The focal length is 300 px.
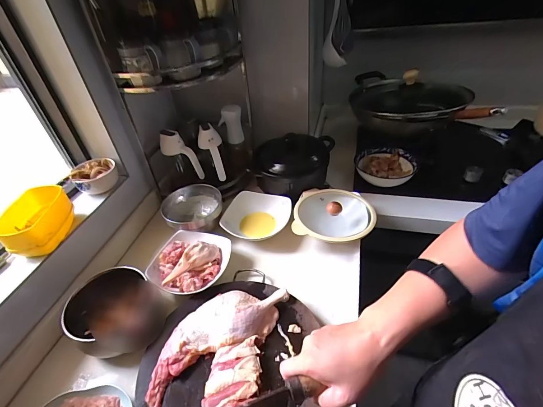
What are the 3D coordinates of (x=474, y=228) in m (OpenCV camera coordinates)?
(0.237, 0.030, 0.360)

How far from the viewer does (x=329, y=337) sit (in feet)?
1.220

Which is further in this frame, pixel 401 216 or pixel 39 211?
pixel 401 216

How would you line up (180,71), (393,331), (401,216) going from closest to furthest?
(393,331) < (180,71) < (401,216)

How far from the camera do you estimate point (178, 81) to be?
0.697 metres

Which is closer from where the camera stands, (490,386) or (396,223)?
(490,386)

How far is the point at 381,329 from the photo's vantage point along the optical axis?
1.158ft

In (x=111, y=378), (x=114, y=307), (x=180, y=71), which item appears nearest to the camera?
(x=111, y=378)

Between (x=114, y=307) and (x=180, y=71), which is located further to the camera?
(x=180, y=71)

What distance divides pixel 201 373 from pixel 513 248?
1.536 ft

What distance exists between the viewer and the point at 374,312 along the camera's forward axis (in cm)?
37.5

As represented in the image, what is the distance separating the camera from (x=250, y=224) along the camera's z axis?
31.23 inches

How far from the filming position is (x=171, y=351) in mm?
499

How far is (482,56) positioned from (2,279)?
141.1cm

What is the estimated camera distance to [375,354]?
13.46 inches

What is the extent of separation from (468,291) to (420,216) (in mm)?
479

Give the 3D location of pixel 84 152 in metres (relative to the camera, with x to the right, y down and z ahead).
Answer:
(-0.471, -0.128, 0.742)

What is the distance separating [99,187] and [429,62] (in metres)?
1.063

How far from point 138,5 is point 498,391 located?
0.835m

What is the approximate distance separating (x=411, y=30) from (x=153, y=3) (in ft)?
2.513

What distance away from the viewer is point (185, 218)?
2.632 feet

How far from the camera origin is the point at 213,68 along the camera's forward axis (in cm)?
71.9

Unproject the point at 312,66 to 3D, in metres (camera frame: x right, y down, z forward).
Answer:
(0.170, -0.573, 1.276)
